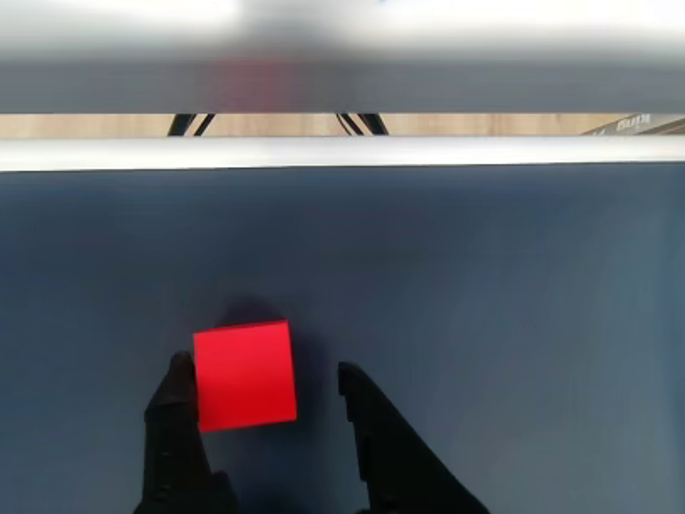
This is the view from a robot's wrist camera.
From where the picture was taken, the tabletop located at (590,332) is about 17.7 centimetres away.
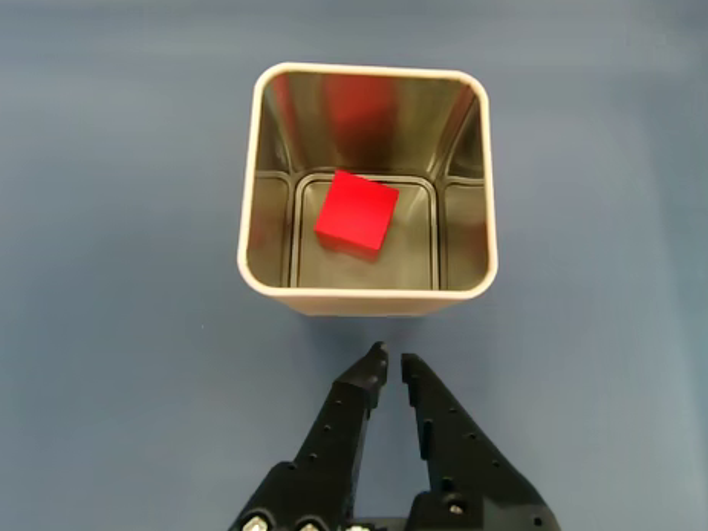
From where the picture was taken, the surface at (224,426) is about 17.9 centimetres away.
